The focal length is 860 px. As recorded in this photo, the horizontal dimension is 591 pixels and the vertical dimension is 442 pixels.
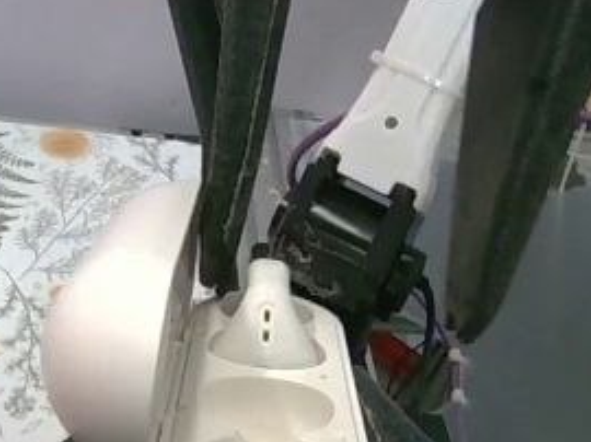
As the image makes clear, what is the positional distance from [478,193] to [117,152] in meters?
0.594

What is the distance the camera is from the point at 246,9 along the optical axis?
123 millimetres

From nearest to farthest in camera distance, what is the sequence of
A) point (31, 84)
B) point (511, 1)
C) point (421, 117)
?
1. point (511, 1)
2. point (421, 117)
3. point (31, 84)

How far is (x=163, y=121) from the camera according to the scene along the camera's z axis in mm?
780

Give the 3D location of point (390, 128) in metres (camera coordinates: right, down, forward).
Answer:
(0.051, -0.050, 0.473)

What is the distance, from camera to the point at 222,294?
127 mm

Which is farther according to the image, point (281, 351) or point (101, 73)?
point (101, 73)

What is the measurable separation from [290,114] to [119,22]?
0.177 m

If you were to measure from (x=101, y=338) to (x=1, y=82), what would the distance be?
0.695 meters

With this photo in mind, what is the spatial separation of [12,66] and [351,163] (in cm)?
37.9

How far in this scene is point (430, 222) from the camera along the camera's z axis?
27.91 inches

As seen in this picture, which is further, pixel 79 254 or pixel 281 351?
pixel 79 254

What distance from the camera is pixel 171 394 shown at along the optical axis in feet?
0.319

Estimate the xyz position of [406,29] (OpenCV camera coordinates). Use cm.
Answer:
(5.9, -10.3, 47.2)

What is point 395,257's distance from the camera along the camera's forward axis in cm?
47.6

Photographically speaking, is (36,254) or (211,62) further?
(36,254)

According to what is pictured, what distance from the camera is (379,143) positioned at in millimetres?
473

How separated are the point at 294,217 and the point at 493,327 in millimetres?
237

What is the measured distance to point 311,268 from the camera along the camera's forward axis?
0.482m

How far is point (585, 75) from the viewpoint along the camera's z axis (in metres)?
0.128

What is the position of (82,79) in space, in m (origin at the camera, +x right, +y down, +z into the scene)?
(-0.183, -0.121, 0.741)

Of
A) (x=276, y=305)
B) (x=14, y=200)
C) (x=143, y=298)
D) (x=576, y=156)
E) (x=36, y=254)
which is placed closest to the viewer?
(x=143, y=298)

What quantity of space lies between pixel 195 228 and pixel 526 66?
56mm
